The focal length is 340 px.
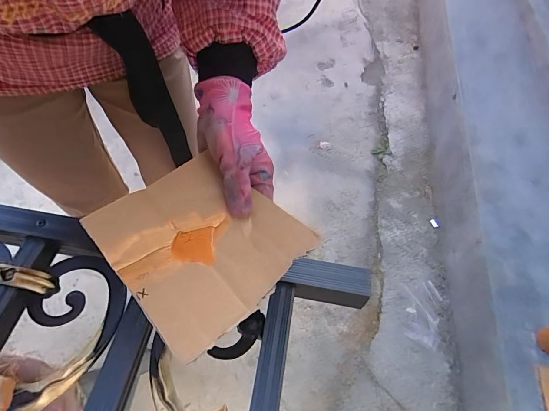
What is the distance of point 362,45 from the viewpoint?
163.0cm

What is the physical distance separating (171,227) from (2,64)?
264mm

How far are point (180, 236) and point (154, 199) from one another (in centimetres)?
4.7

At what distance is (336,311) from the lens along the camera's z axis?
973 millimetres

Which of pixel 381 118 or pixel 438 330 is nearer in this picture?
pixel 438 330

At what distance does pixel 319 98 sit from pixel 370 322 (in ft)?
3.066

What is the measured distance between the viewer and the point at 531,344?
28.80 inches

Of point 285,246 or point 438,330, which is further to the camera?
point 438,330

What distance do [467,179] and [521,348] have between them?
454 millimetres

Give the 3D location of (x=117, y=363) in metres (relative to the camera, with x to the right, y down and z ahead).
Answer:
(-0.140, 0.141, 0.306)

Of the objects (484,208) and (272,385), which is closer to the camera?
(272,385)

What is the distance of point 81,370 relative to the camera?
310mm

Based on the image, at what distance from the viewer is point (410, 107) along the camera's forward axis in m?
1.392

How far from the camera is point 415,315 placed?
923 mm

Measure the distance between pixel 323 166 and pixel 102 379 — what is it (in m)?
1.057

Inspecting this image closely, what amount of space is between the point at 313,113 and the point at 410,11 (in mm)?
913

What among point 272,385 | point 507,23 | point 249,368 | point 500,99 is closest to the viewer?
point 272,385

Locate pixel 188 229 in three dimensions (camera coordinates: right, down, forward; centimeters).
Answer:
(-7.7, 2.2, 30.9)

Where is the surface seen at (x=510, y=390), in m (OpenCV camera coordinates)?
(0.475, 0.373, 0.690)

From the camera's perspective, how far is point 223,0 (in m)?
0.336

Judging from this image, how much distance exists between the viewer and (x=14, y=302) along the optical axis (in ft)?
1.099

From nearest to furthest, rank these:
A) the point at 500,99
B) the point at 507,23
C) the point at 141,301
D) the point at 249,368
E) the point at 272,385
the point at 141,301 < the point at 272,385 < the point at 249,368 < the point at 500,99 < the point at 507,23

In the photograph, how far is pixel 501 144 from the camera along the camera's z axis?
102.6cm
